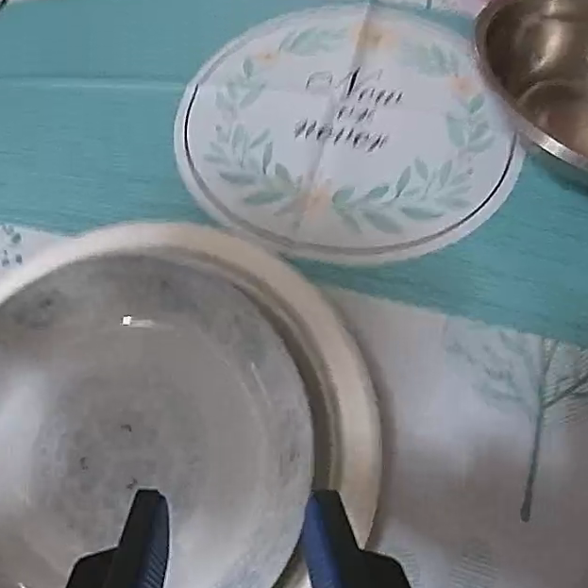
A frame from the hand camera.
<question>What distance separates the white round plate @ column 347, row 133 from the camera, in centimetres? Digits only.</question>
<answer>29.7</answer>
